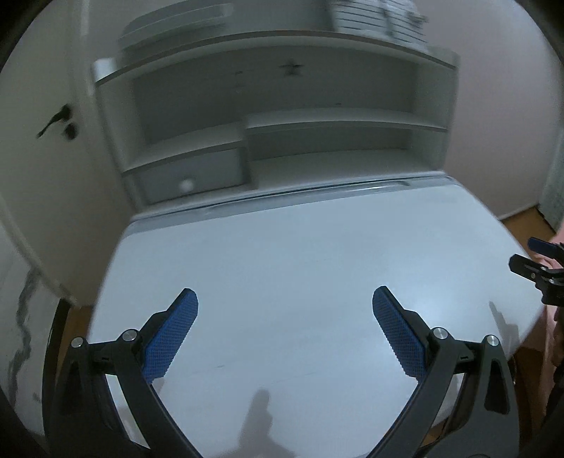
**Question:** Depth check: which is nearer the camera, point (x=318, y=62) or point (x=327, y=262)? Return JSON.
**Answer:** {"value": "point (x=327, y=262)"}

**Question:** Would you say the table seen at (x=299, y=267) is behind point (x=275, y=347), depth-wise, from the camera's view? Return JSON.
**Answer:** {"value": true}

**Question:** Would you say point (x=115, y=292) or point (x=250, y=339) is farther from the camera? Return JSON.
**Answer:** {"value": "point (x=115, y=292)"}

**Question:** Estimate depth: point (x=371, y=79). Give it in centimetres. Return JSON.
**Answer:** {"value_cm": 42.1}

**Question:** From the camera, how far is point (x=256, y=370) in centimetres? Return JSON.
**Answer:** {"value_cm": 18.3}

